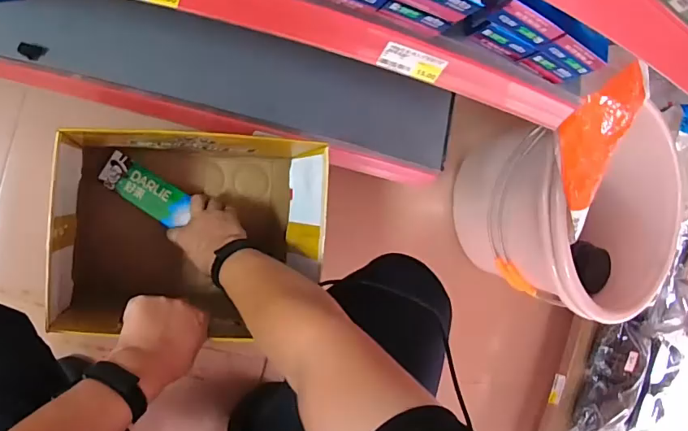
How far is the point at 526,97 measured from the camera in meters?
0.472

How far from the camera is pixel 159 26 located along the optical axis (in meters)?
0.583

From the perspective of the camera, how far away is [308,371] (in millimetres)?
378

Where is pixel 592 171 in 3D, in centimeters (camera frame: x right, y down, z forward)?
(29.8, -4.0, 53.9)

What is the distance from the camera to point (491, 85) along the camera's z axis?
464mm

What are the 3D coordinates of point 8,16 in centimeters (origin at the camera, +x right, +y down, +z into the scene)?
(-43.4, -26.0, 51.0)

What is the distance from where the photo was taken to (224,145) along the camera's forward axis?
0.608m

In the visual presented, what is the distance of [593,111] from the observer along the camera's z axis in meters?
0.495

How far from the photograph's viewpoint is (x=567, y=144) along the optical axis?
0.523m

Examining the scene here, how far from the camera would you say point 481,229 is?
32.94 inches

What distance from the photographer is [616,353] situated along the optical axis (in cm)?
84.7

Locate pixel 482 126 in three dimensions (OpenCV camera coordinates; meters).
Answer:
(0.244, -0.143, 0.831)
